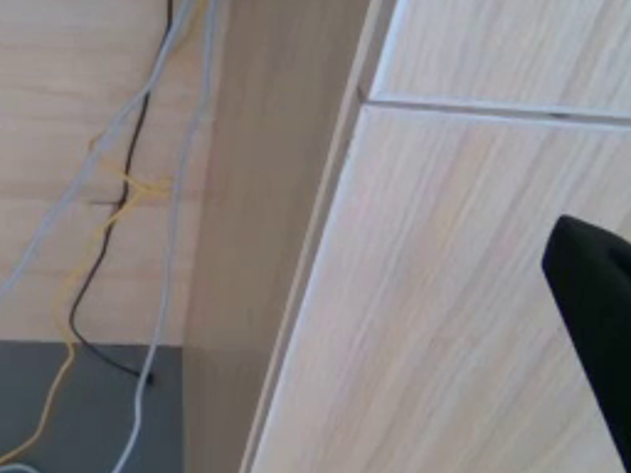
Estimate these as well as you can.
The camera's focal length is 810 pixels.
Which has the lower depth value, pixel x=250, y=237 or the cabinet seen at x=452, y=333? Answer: cabinet seen at x=452, y=333
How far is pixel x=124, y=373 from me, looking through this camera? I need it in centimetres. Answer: 121.8
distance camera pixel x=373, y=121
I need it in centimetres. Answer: 40.5
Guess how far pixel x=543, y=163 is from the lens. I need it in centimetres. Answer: 43.4
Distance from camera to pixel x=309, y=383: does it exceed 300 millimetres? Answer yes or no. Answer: Yes.
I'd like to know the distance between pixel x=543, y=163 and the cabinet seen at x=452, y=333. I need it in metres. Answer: 0.131
